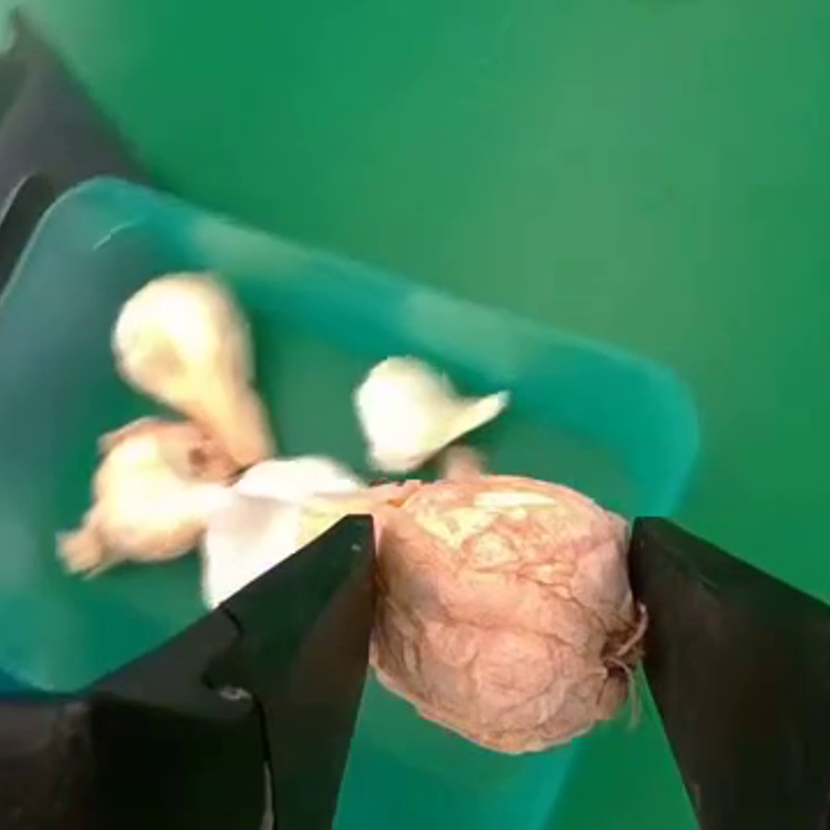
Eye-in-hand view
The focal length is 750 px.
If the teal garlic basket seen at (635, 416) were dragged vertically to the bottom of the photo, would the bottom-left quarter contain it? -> no
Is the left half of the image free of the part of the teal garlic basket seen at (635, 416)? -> yes
